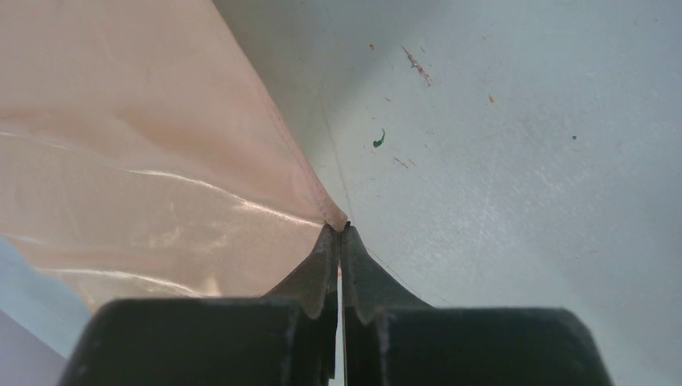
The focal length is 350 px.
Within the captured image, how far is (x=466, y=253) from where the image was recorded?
22.2 cm

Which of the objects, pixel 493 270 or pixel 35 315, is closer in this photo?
pixel 493 270

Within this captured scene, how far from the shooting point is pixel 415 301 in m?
0.08

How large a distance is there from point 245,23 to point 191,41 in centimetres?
3.6

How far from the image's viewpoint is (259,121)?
0.703 feet

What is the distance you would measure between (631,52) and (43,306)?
727mm

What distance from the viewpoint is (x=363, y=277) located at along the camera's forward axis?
0.296 feet

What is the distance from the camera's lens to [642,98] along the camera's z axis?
0.496 ft

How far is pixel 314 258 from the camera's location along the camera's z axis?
0.343 ft

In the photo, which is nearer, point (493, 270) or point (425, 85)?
point (425, 85)

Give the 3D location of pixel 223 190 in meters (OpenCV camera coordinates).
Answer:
(-0.085, -0.002, 0.245)

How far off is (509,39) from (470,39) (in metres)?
0.02

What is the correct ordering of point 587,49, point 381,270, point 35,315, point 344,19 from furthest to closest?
point 35,315
point 344,19
point 587,49
point 381,270

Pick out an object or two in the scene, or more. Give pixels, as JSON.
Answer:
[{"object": "cloth", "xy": [145, 161]}]

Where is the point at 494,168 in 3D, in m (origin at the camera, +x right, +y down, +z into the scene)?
(0.082, -0.013, 0.189)

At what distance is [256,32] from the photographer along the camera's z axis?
7.64 inches

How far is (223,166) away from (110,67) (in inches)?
3.75

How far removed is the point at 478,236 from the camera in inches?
8.37
